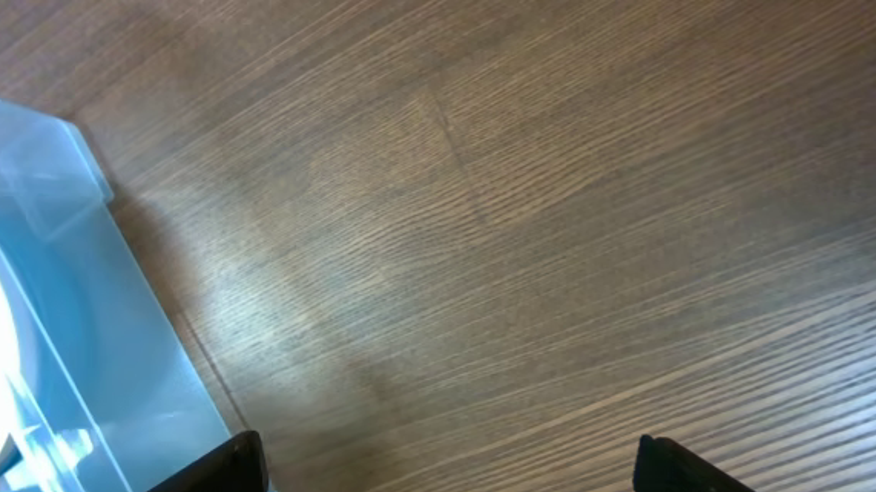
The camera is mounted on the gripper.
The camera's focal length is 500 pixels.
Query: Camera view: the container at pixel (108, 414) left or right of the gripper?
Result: left
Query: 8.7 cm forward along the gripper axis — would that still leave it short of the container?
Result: yes
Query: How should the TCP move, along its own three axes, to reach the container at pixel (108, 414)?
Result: left by 19.4 cm, down by 10.9 cm and forward by 13.8 cm
